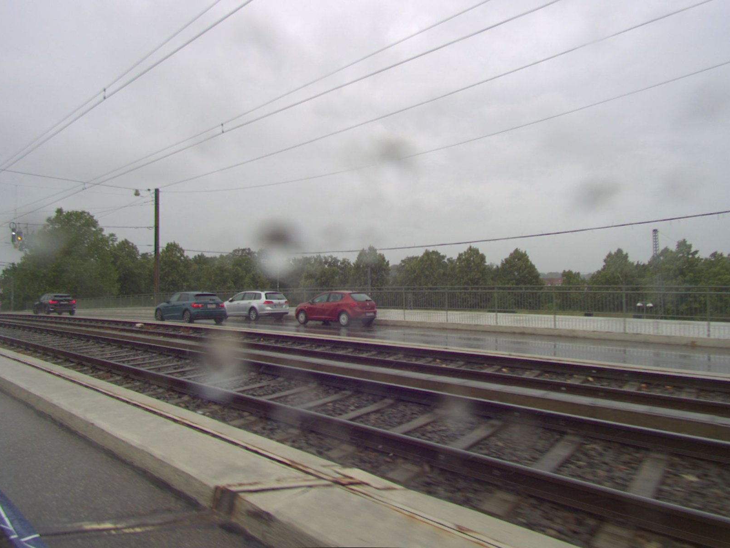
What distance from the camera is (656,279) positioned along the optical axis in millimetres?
71652

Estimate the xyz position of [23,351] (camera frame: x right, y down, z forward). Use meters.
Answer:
(-6.73, 1.49, 8.77)

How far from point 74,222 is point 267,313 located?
192 ft

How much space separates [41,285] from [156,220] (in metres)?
30.7

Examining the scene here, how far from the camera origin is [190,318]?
19219mm

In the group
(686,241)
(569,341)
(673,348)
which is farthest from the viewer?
(686,241)

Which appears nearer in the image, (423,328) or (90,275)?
(423,328)

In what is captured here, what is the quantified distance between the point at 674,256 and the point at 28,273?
93864 millimetres

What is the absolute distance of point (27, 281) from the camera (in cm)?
6195

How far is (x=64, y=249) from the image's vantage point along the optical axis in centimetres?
6484

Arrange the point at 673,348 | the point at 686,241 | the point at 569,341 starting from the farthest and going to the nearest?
1. the point at 686,241
2. the point at 569,341
3. the point at 673,348

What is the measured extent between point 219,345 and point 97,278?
63.8 meters

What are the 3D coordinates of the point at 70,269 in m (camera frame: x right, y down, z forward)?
(-40.64, -0.57, 61.80)

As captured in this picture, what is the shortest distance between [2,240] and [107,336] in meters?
31.3

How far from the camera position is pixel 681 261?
230ft

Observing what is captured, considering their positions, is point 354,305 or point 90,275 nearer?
point 354,305

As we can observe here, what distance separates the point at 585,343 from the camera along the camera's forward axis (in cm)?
1443

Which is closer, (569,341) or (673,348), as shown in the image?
(673,348)

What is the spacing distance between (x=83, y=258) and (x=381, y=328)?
65.5 m

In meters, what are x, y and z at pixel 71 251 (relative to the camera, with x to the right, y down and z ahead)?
(-41.49, -3.04, 63.14)

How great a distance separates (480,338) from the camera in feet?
54.8

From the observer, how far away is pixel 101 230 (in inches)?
2783

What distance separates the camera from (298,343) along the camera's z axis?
1113 centimetres
